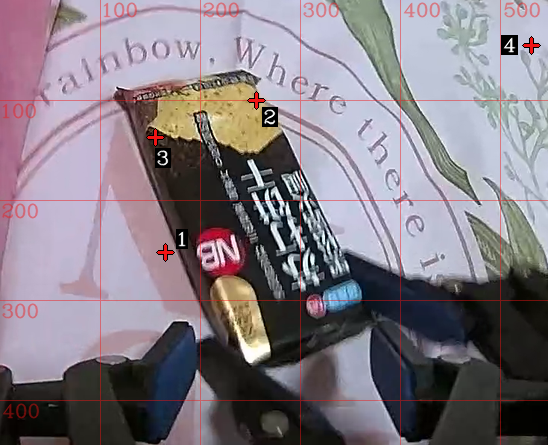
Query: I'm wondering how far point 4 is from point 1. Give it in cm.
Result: ~31.1 centimetres.
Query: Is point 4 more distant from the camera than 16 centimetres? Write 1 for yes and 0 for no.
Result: 1
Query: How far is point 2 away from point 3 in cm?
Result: ~4.4 centimetres.
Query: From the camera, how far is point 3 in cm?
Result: ~19.5 centimetres.
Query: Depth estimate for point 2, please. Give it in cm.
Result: ~21.5 centimetres.
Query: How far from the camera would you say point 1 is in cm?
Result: ~19.0 centimetres.
